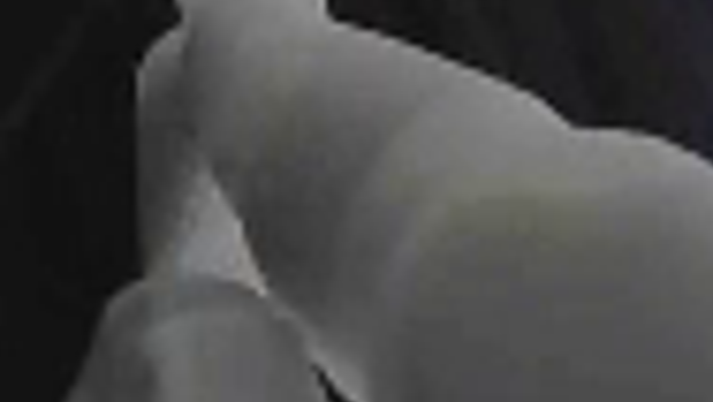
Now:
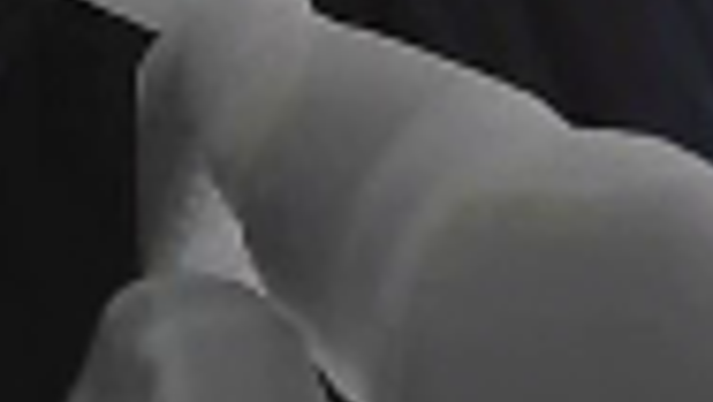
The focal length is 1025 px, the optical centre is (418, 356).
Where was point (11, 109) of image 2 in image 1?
[70, 111]
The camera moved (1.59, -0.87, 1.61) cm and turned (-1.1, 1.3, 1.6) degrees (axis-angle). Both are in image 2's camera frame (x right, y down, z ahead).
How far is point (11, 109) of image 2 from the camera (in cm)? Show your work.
In image 1: (70, 111)
Lens distortion: too large to triangulate
Estimated depth ≈ 69.0 cm
